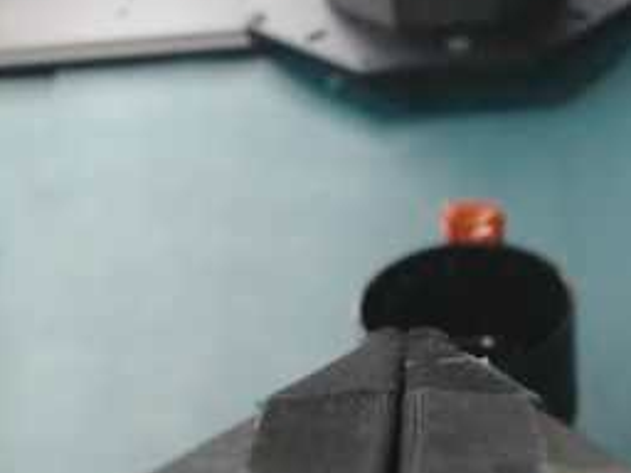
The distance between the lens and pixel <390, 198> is 687mm.
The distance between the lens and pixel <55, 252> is 683mm.
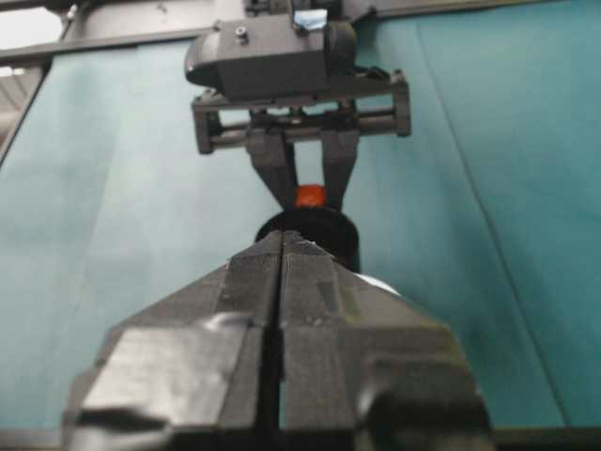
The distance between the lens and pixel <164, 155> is 590mm.
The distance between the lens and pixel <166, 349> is 62mm.
